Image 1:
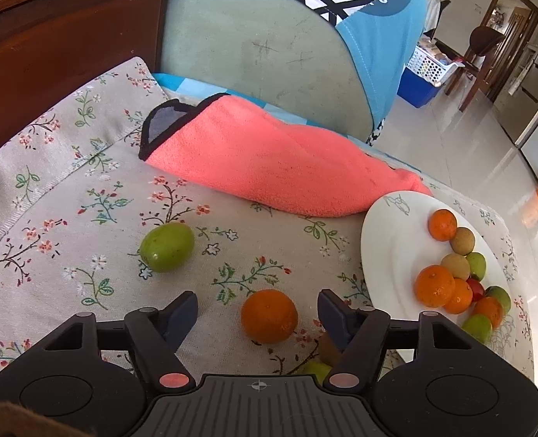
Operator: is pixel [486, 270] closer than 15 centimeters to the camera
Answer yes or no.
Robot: no
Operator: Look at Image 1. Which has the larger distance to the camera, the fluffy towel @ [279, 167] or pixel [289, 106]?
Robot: pixel [289, 106]
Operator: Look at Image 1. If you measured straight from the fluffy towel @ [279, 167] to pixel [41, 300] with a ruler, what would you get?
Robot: 20.3 centimeters
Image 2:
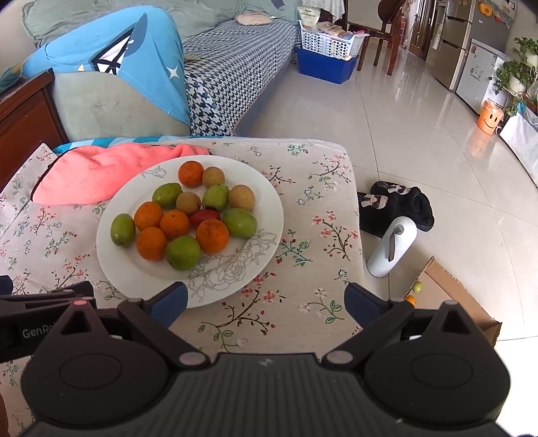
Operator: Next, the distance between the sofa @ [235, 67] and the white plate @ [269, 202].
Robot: 56.5 centimeters
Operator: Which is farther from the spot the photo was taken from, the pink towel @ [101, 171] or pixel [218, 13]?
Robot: pixel [218, 13]
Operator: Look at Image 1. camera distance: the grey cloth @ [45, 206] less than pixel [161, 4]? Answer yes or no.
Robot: yes
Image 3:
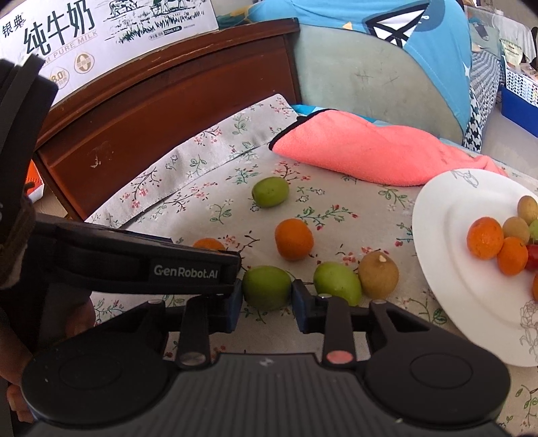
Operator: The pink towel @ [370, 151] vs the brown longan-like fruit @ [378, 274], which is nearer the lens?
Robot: the brown longan-like fruit
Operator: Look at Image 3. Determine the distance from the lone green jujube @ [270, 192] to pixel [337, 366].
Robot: 19.0 centimeters
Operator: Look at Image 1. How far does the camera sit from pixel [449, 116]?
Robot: 167.1 centimeters
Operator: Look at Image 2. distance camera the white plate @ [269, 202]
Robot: 27.4 centimeters
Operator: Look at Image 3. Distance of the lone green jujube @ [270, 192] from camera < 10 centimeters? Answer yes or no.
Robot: no
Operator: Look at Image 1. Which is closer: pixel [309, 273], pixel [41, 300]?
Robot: pixel [41, 300]
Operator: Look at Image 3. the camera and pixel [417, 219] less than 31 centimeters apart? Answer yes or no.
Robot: yes
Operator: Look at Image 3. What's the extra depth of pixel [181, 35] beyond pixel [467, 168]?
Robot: 9.5 centimeters
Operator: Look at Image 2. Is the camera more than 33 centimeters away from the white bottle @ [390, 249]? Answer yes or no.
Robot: yes
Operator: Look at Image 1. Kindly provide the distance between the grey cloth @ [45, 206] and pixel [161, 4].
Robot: 29.5 centimeters
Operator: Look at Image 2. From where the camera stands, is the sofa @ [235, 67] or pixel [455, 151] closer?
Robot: the sofa @ [235, 67]
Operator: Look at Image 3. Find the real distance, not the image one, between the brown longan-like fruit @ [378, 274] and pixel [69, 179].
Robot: 36.1 centimeters
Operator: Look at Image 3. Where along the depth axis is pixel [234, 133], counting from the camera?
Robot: 35.1 centimeters
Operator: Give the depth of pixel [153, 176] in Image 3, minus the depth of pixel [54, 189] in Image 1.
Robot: 10.6 centimeters
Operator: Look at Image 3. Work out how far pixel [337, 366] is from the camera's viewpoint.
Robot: 5.4 centimeters
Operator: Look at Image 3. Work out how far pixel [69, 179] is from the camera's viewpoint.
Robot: 25.4 centimeters
